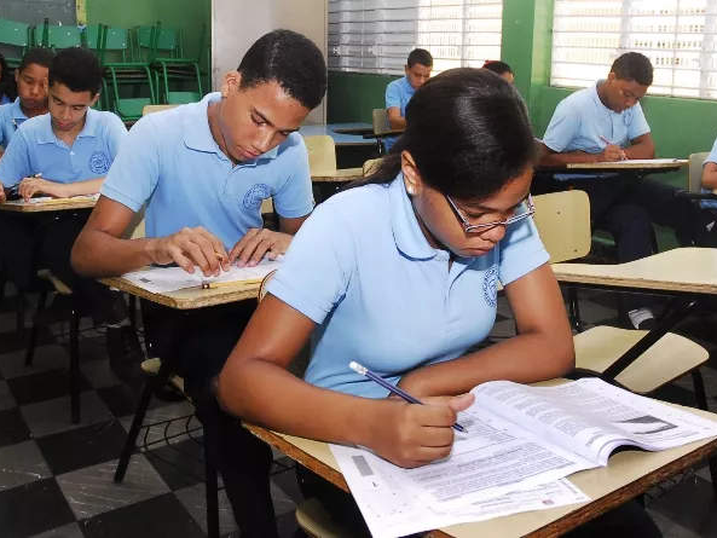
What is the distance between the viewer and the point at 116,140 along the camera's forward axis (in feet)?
10.4

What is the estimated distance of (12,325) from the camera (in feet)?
11.9

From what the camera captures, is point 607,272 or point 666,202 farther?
point 666,202

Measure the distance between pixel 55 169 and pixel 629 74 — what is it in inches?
111

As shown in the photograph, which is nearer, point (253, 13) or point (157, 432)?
point (157, 432)

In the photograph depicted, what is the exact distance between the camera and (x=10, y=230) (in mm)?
2978

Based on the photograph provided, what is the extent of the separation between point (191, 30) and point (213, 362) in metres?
7.29

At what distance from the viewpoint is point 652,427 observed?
99cm

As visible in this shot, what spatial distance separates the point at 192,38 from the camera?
27.1 ft

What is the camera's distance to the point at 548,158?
12.6ft

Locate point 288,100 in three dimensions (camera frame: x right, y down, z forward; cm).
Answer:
(-16, -39, 177)

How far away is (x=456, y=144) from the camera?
1015 mm

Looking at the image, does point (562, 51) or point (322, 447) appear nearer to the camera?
point (322, 447)

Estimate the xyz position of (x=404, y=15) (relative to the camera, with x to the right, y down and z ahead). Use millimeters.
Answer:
(410, -2257, 6644)

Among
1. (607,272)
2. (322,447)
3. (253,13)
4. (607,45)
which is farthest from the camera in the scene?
(253,13)

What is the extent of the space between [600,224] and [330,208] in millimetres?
2955

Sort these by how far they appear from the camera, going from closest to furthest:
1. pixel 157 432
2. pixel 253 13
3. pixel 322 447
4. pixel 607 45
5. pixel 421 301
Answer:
pixel 322 447
pixel 421 301
pixel 157 432
pixel 607 45
pixel 253 13

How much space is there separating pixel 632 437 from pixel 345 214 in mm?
510

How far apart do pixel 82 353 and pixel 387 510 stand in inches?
109

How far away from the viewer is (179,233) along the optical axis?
168cm

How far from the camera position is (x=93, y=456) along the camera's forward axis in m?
2.39

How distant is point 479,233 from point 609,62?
13.6ft

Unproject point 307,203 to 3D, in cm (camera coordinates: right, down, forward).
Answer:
(-15, -19, 223)
